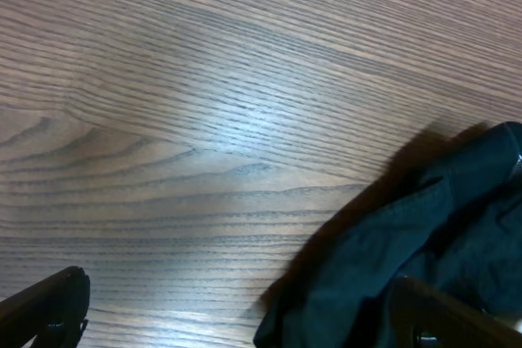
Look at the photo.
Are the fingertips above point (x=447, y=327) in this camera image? Yes.
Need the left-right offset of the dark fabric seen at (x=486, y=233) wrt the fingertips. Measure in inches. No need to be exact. Best guess: 7 inches right.
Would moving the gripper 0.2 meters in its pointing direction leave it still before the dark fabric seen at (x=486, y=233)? no
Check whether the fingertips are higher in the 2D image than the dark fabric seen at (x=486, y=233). No.
